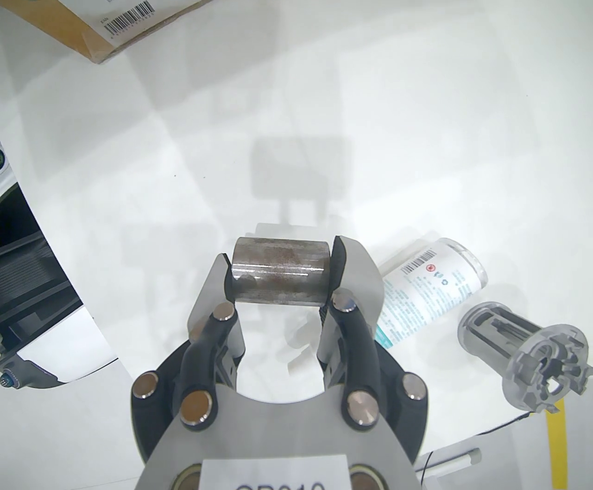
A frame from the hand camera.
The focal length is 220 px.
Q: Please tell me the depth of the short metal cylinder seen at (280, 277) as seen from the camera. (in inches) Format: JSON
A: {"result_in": 4.3}
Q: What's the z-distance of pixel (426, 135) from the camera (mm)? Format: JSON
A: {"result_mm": 143}
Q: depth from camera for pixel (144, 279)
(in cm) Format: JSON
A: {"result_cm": 18.0}
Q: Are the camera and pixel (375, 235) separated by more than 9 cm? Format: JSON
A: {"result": true}
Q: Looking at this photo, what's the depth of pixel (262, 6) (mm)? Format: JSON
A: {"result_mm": 135}
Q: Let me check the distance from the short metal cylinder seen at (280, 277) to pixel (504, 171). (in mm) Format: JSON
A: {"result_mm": 171}
